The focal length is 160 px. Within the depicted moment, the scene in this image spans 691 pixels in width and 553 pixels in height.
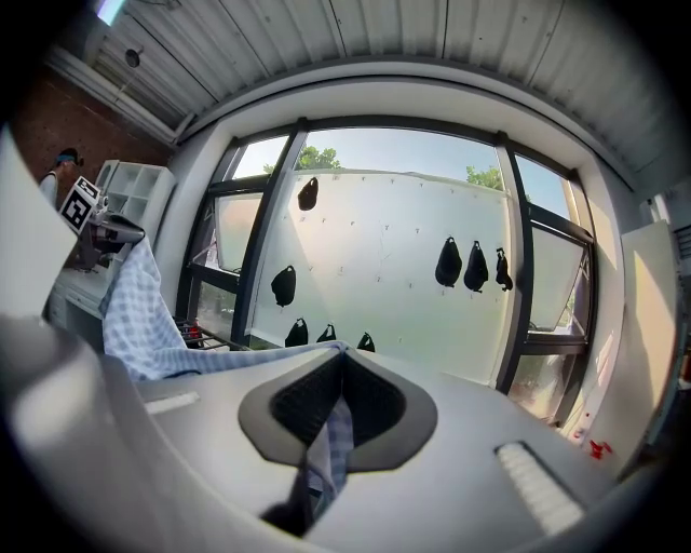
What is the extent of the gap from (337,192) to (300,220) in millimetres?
309

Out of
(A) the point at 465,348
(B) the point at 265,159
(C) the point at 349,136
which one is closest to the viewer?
(A) the point at 465,348

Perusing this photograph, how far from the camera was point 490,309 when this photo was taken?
725 mm

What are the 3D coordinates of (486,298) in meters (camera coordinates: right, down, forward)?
(0.784, 0.167, 0.739)

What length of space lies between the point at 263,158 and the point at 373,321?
1.652 metres

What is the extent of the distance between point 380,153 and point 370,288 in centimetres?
94.0

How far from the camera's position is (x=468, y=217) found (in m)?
0.818

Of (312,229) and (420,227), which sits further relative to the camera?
(312,229)

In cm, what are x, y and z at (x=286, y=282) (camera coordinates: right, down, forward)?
(-38.1, 8.6, 100.2)

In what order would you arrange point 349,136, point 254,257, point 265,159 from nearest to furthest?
point 254,257, point 349,136, point 265,159

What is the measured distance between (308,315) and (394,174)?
1053 mm

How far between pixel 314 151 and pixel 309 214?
0.586 metres

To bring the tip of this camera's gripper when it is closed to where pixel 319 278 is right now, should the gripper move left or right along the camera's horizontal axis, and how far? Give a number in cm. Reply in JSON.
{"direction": "left", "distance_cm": 15.7}

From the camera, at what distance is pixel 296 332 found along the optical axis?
925 millimetres

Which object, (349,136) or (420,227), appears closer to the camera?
(420,227)

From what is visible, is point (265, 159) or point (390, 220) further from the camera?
point (265, 159)

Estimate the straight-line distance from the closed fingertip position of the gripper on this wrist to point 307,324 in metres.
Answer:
0.910

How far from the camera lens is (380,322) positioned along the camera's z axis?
0.854 meters

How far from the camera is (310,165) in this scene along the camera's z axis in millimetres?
1119

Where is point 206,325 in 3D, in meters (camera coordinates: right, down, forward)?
(-1.337, 0.545, 1.232)

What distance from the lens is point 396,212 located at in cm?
91.8

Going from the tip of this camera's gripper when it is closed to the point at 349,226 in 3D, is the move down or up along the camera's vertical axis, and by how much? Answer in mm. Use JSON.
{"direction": "up", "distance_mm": 312}

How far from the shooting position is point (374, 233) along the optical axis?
930 mm

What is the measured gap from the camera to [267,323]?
1.003 metres

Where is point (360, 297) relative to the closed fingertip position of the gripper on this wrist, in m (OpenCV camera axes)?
(0.084, 0.107, 0.791)

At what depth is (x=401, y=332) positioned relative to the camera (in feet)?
2.701

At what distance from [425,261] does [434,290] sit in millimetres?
160
